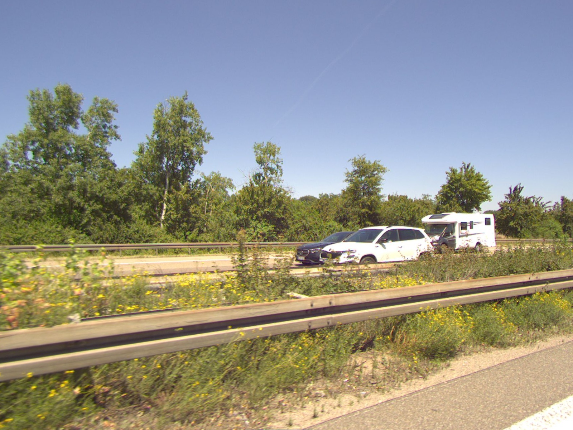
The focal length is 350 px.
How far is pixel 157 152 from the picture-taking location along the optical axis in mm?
24981

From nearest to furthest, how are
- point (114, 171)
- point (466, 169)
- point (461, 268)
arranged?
point (461, 268) → point (114, 171) → point (466, 169)

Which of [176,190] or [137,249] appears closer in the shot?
[137,249]

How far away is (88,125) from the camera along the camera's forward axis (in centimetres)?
2451

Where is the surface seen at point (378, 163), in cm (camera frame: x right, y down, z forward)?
(867, -462, 3330)

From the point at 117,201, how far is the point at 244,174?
1200 cm

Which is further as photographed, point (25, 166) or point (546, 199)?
point (546, 199)

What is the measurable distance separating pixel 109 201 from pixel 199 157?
6.76m

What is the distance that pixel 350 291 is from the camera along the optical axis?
4.11m

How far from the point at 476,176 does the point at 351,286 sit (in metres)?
43.7

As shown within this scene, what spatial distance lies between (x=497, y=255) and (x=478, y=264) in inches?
46.1

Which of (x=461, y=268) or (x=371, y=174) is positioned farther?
(x=371, y=174)

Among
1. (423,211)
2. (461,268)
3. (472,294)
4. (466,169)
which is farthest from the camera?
(466,169)

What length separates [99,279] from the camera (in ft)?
12.6

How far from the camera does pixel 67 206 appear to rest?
74.9ft

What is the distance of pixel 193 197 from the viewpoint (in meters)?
26.3

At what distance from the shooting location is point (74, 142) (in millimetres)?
21819

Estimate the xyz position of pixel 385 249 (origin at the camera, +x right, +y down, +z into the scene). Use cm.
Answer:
(332, 111, 1187)

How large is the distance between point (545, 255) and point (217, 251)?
1885cm

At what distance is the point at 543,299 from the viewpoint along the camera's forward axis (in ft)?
17.4

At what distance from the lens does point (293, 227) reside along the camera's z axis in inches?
1144

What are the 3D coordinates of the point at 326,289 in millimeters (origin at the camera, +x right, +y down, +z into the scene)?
(460, 838, 4121)

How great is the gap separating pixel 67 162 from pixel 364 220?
23.9 metres
